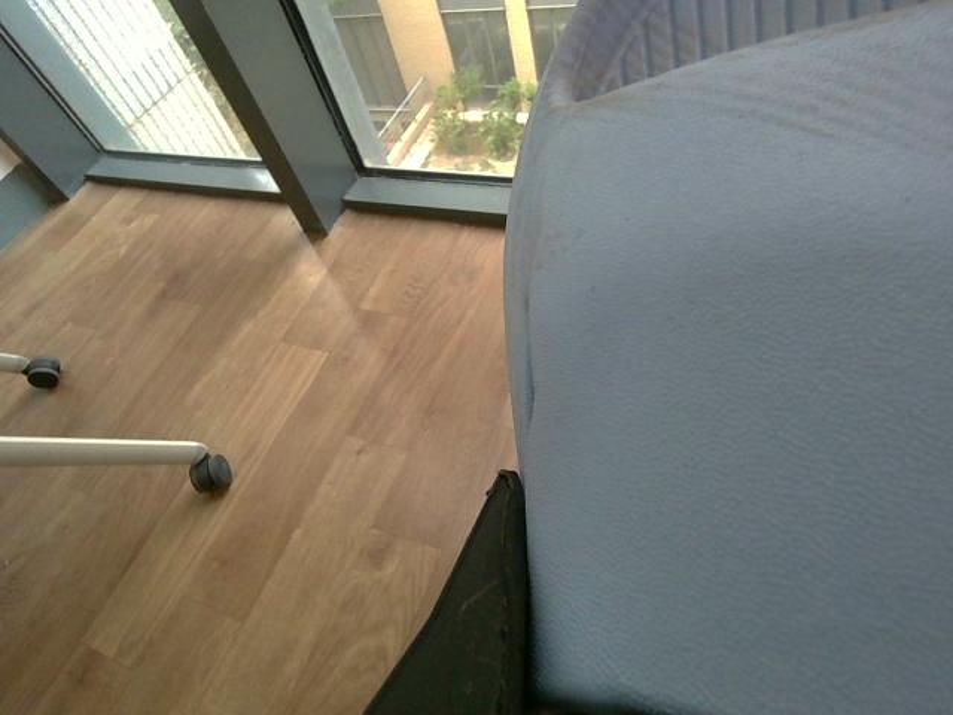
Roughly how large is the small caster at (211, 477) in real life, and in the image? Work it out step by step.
Actual span: about 5.2 cm
Edge pixels: (204, 457), (216, 490)
Span in the image = sqrt((216 - 204)^2 + (490 - 457)^2) = 35 px
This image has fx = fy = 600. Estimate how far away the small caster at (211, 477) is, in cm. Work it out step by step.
Depth = focal length * actual span / span in the image = 600 * 5.2 / 35 = 89.1 cm
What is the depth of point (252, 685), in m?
0.681
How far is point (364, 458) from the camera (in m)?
0.836
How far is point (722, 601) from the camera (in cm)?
6.2
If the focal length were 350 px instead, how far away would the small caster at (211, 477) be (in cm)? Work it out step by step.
Depth = focal length * actual span / span in the image = 350 * 5.2 / 35 = 52.0 cm
